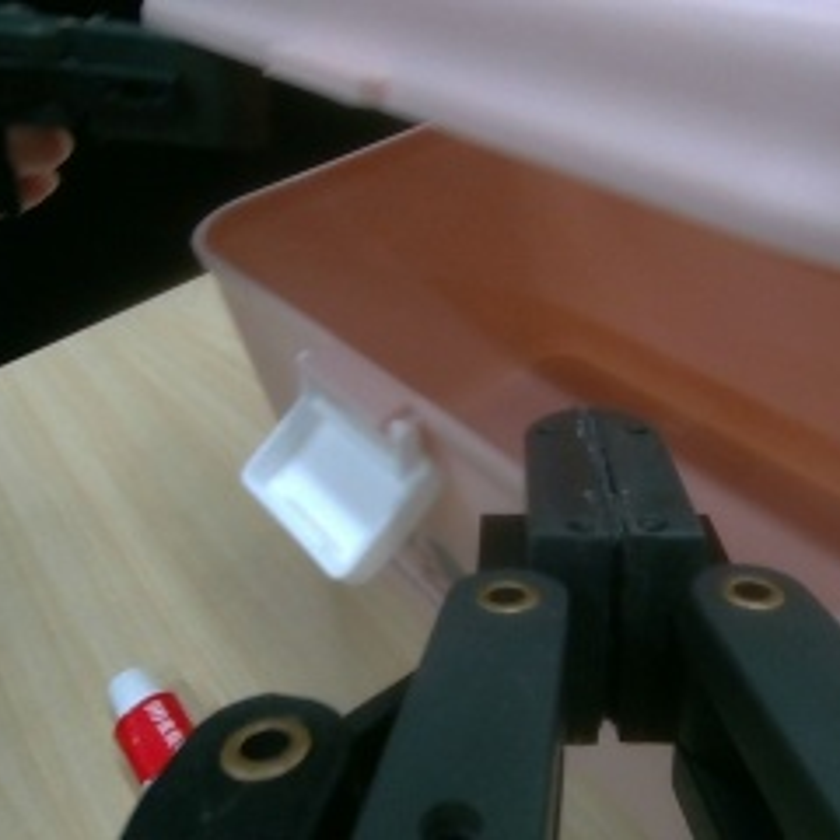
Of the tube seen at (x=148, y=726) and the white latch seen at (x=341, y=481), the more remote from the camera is the tube.
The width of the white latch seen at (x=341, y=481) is 29 millimeters.
